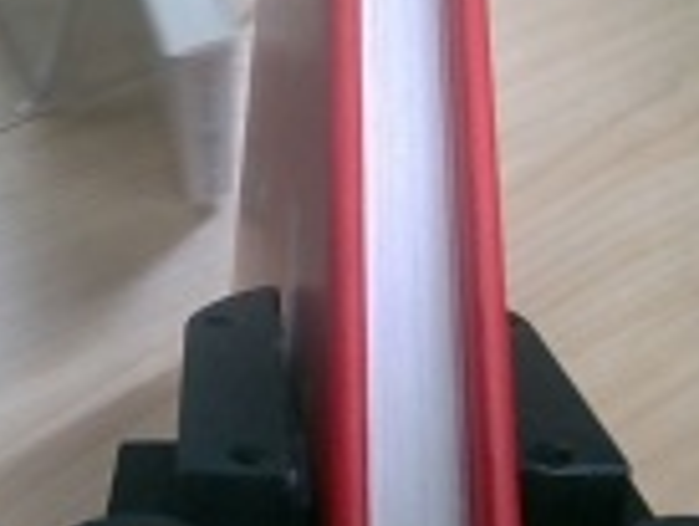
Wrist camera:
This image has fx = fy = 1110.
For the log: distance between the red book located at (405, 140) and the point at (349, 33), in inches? My estimate is 0.4 inches.
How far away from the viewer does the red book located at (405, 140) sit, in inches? Around 3.4 inches.
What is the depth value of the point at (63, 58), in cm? 35.2 centimetres.
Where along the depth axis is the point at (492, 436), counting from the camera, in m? That's 0.079 metres.
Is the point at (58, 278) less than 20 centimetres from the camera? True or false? false
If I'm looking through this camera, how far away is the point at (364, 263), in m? It's 0.083 metres away.
